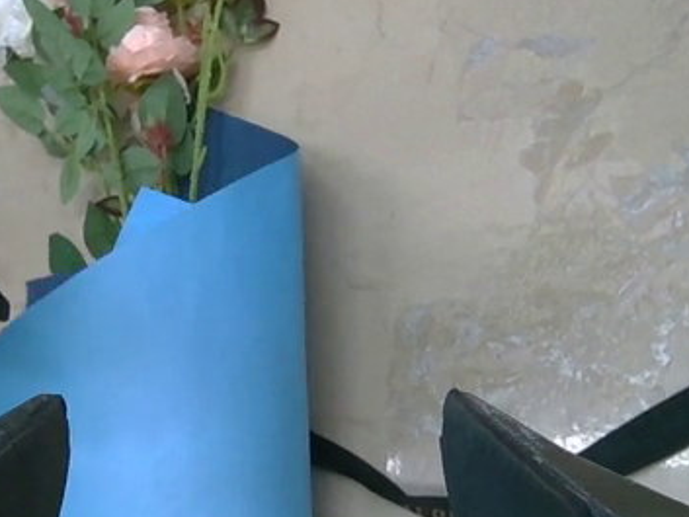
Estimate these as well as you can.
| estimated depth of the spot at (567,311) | 41.2 cm |
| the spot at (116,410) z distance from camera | 38.0 cm |
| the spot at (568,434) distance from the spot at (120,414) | 22.6 cm |
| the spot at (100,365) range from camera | 38.6 cm |
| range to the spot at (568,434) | 39.0 cm |
